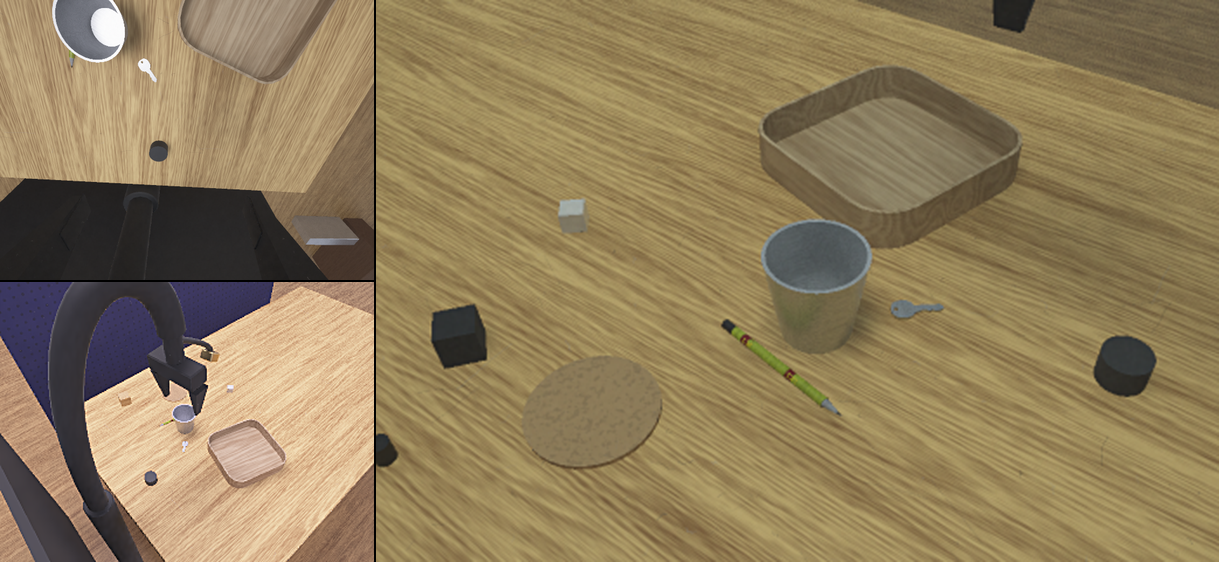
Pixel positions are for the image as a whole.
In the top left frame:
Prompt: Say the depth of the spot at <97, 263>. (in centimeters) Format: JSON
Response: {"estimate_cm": 46.0}

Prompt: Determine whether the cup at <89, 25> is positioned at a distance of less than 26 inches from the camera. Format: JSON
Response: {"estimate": true}

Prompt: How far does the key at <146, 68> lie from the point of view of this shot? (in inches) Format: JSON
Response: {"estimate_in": 13.0}

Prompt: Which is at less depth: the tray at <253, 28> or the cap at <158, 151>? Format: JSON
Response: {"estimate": "tray"}

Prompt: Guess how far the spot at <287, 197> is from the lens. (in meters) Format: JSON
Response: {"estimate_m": 1.514}

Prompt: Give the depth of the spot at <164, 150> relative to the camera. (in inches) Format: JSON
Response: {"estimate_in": 15.4}

